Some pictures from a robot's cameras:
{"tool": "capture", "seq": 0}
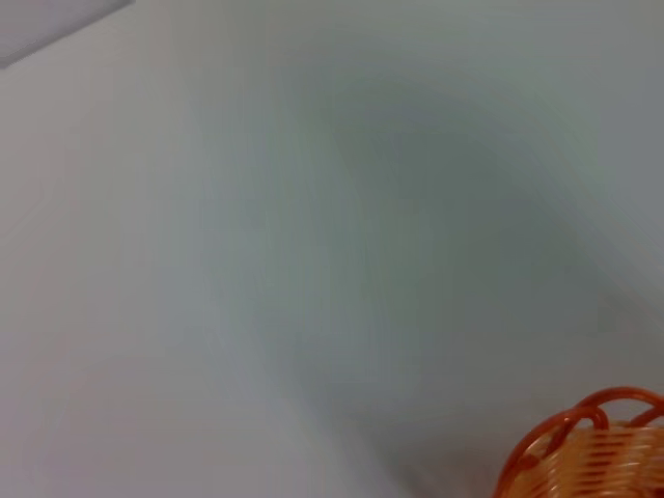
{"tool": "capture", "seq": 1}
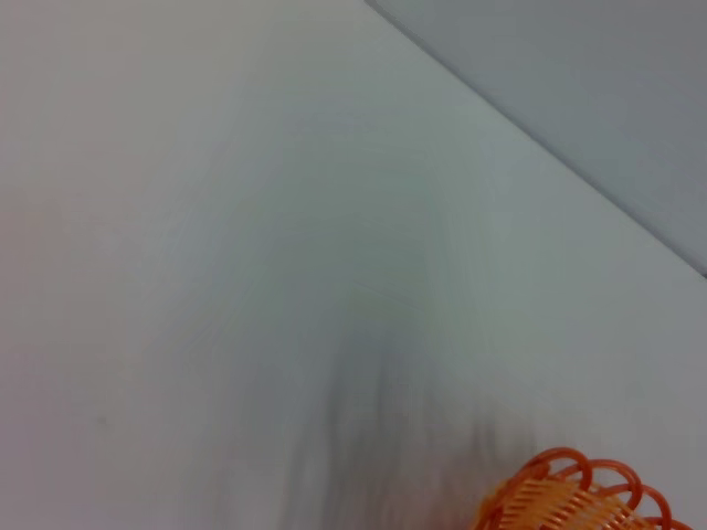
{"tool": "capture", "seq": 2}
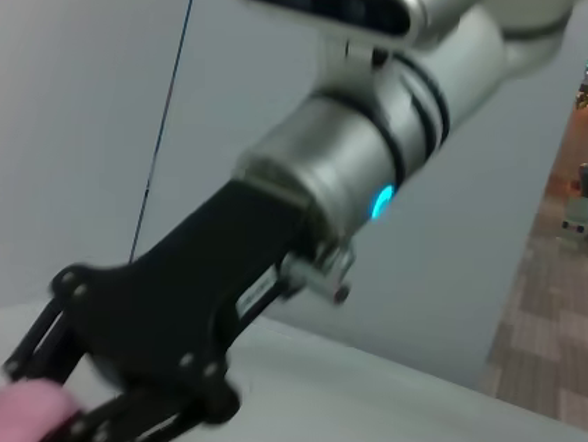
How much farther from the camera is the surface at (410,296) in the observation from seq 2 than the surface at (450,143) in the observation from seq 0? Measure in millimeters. 569 millimetres.
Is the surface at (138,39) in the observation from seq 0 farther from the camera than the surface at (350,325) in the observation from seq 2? No.
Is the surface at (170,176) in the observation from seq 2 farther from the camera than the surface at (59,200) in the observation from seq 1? Yes.
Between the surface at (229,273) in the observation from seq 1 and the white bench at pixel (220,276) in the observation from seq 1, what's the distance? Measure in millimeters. Approximately 4 millimetres.
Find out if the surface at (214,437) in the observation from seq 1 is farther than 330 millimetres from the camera No.
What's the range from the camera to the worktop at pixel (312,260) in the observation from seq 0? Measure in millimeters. Approximately 254 millimetres.
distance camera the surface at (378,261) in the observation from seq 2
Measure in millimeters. Approximately 853 millimetres.
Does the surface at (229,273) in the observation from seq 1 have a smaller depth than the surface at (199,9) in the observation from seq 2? Yes.
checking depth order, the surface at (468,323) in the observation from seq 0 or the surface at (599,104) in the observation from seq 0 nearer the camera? The surface at (468,323) in the observation from seq 0.
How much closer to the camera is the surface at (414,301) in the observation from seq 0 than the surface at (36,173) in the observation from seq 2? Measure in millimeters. 438 millimetres.
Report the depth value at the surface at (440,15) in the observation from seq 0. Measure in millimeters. Approximately 315 millimetres.
